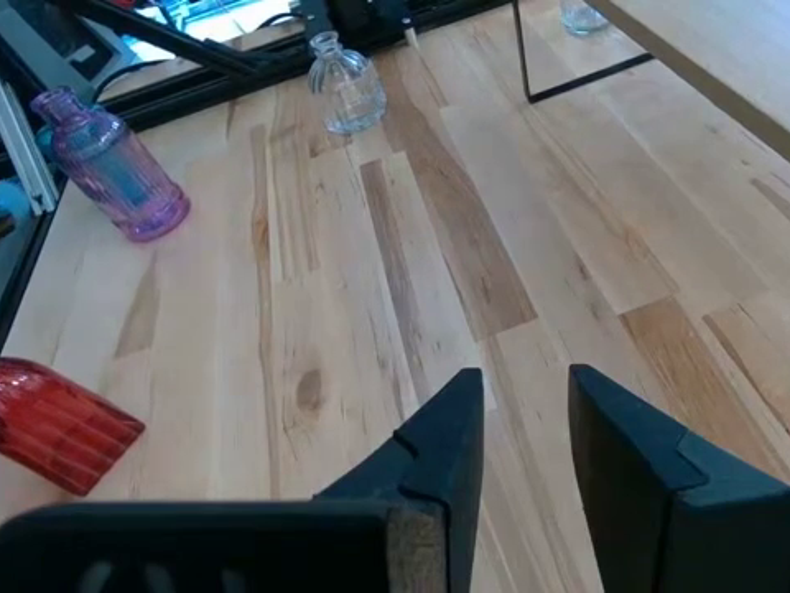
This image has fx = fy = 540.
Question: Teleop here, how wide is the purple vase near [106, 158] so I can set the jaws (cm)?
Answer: Roughly 6.0cm.

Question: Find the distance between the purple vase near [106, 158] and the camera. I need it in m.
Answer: Roughly 0.432m.

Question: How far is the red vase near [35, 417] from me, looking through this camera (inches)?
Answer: Roughly 11.6in.

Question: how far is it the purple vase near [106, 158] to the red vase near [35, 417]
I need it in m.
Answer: Roughly 0.232m.

